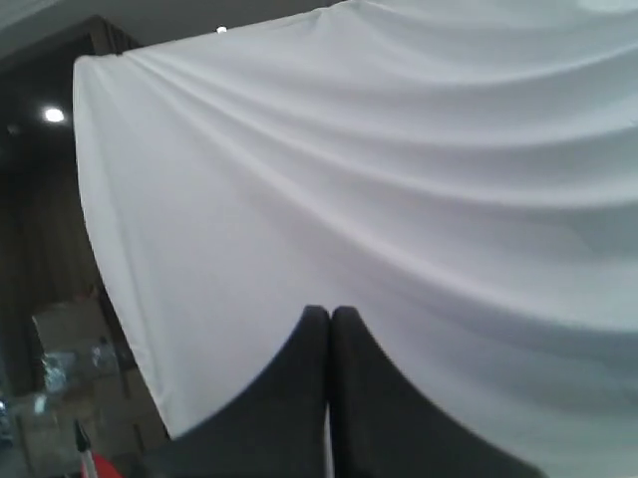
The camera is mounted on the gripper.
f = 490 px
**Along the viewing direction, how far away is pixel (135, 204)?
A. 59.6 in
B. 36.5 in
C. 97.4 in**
B

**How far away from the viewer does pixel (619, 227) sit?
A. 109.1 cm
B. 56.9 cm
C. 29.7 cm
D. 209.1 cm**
A

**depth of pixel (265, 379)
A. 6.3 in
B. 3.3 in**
B

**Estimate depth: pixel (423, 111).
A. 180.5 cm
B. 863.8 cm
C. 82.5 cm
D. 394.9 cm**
C

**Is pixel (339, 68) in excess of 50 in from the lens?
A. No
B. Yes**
A

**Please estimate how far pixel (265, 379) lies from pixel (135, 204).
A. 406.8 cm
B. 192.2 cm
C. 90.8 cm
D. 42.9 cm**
C

